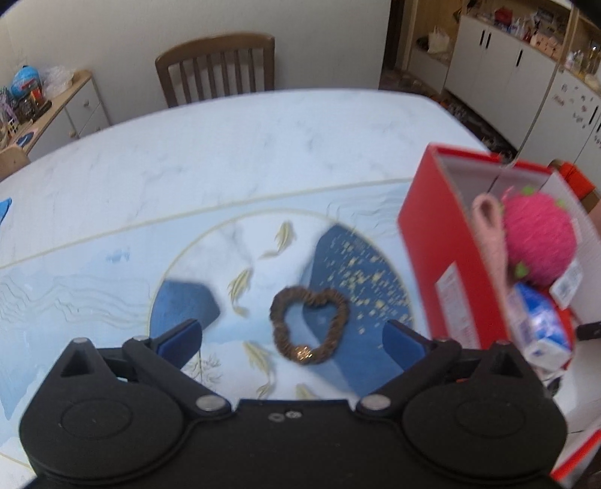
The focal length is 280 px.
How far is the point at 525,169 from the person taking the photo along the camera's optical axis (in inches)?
8.45

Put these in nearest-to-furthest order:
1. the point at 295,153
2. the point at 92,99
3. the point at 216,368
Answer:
the point at 216,368, the point at 295,153, the point at 92,99

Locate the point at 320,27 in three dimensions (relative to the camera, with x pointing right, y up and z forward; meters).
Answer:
(0.105, 0.918, 0.836)

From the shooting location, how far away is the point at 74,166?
1.220ft

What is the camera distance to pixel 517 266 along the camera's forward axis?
19.0 cm

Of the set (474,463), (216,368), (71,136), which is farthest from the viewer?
(71,136)

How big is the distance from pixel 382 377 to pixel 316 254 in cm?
12.9

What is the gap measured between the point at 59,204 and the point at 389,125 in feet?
1.81

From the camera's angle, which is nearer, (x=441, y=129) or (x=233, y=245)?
(x=233, y=245)

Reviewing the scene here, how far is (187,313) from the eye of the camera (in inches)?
9.23

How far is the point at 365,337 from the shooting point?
224 mm

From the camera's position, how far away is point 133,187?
32.9 cm

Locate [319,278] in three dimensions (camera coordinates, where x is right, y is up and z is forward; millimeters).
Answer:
(23, -18, 255)

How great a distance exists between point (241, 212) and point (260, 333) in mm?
136

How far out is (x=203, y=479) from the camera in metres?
0.04

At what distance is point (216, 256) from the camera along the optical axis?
26.8cm

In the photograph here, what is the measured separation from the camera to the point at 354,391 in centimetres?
19.9

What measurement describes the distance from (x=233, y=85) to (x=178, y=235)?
0.93 m

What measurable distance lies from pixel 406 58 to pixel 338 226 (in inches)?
116.21

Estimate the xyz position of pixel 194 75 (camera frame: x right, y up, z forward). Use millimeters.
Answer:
(-378, 689, 847)

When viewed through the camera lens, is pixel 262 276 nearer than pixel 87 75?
Yes

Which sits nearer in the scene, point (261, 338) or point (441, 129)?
point (261, 338)

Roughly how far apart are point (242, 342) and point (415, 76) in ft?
9.89
